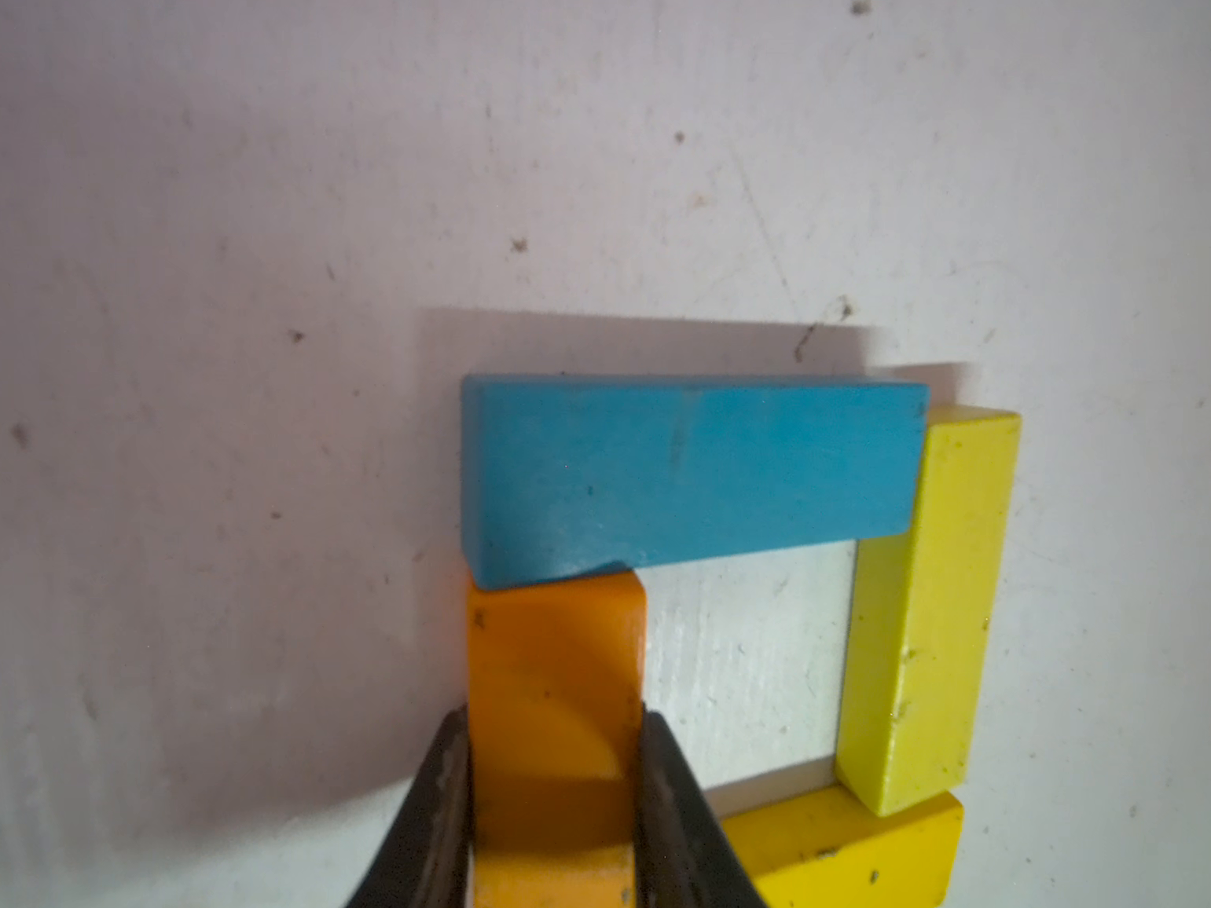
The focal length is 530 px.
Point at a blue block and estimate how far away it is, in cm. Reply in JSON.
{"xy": [618, 474], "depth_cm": 8.0}
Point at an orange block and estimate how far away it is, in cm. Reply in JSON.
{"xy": [555, 638], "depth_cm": 8.1}
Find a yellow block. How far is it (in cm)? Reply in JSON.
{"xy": [927, 576], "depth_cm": 11.2}
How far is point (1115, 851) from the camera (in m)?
0.195
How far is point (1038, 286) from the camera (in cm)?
12.3
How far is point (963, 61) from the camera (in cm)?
10.4
